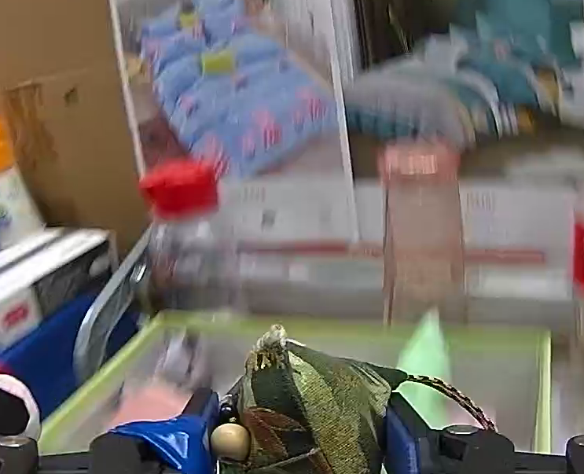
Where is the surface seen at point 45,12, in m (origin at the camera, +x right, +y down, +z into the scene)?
(-0.263, -0.241, 0.555)

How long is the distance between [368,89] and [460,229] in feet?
0.507

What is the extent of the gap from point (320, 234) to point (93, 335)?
21.5 cm

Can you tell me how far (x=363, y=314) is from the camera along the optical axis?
460 mm

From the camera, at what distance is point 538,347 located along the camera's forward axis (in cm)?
32.2

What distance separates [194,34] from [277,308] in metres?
0.249

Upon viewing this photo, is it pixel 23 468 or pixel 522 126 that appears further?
pixel 522 126

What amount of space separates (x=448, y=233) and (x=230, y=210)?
239mm

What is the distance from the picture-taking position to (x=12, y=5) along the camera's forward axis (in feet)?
1.860

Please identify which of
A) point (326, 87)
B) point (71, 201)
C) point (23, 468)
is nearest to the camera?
point (23, 468)

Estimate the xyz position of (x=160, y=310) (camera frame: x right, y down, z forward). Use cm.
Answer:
(-10.8, 5.9, 47.1)

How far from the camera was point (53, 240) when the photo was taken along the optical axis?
1.779ft

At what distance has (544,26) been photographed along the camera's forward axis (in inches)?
15.40

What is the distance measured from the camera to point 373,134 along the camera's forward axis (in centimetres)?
47.1

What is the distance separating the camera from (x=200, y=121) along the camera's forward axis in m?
0.519

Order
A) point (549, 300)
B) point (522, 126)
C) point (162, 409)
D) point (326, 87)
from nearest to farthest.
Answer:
1. point (162, 409)
2. point (549, 300)
3. point (522, 126)
4. point (326, 87)

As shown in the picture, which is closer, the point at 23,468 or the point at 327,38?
the point at 23,468

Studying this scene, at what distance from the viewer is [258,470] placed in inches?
4.58

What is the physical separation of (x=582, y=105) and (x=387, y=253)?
19.5 cm

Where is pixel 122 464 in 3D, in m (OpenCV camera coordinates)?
(-0.025, 0.034, 0.080)

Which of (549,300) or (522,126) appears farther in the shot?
(522,126)

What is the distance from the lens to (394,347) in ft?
1.179

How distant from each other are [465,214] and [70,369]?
365 millimetres
